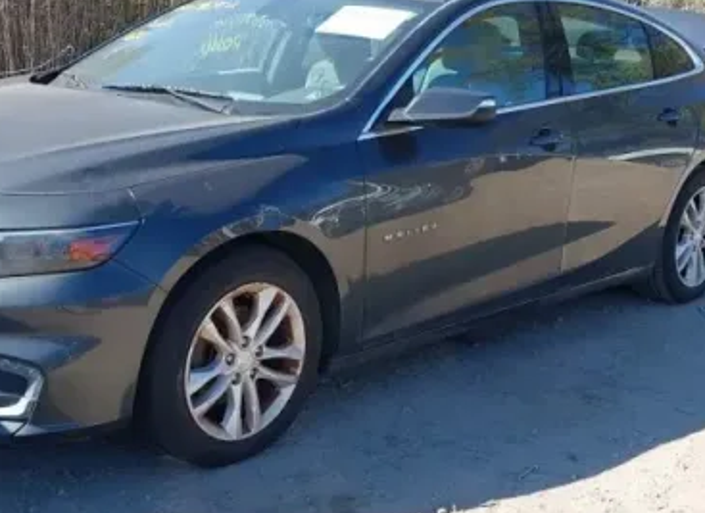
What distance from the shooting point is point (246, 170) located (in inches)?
175

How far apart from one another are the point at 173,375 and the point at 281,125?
100 cm

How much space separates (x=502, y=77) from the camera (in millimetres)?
5569

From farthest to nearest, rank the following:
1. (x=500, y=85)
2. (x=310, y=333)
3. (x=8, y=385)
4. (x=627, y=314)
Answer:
(x=627, y=314), (x=500, y=85), (x=310, y=333), (x=8, y=385)

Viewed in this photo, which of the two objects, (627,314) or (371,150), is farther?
(627,314)

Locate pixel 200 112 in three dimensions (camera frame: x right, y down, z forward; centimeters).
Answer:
(-55, -52, 480)

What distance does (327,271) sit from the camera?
4.70 m

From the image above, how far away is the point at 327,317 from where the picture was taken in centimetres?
478

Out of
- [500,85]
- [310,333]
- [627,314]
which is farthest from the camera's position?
[627,314]

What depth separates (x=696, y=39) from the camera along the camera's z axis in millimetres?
8278

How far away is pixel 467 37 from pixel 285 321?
1.53m

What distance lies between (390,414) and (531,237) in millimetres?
1010

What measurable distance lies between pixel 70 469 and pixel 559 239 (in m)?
2.41

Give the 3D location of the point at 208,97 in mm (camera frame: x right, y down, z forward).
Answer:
(-543, -600, 5023)

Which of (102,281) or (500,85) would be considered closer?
(102,281)

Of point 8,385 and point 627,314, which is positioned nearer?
point 8,385

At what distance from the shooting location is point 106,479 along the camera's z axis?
439 cm

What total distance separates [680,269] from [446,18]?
2.22 metres

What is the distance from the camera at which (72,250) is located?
157 inches

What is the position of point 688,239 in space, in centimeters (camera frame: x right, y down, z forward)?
(169, -9, 685)

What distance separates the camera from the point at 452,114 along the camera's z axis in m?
4.90

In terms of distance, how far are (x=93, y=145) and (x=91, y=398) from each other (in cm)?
87

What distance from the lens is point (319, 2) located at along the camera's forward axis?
5533mm
